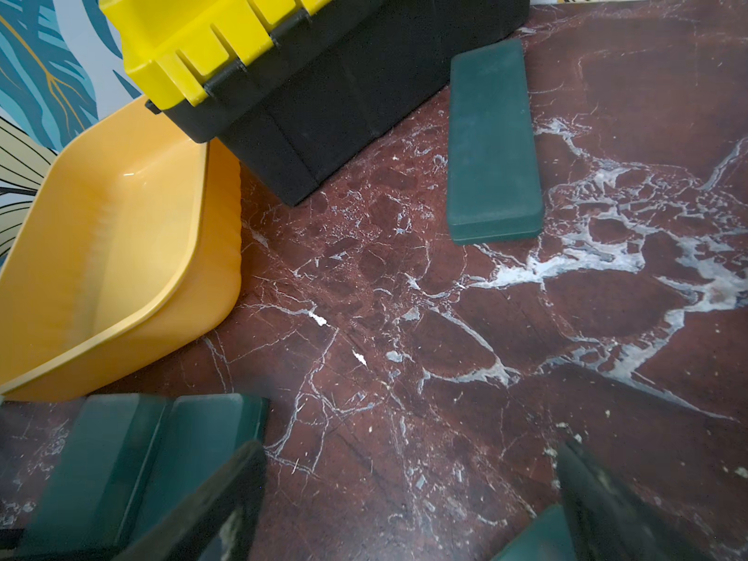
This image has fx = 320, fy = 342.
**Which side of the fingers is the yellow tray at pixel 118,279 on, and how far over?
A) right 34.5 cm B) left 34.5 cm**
B

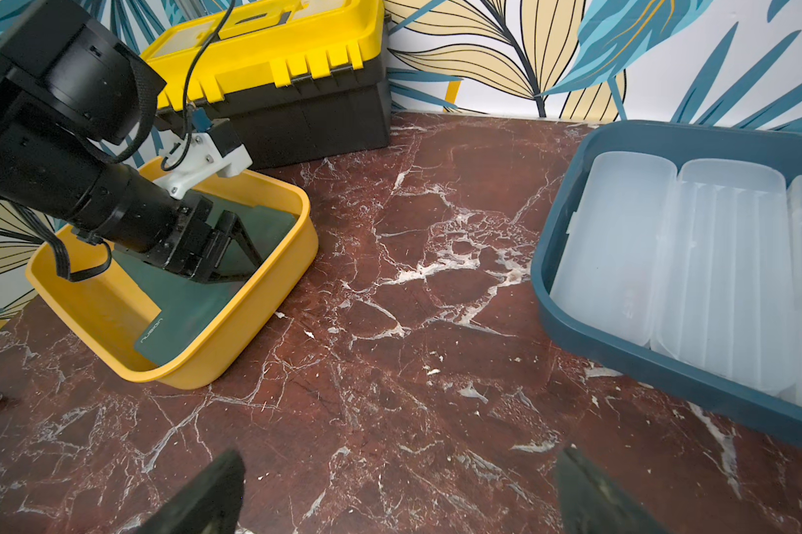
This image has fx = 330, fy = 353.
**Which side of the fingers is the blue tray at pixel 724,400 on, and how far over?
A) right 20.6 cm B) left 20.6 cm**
A

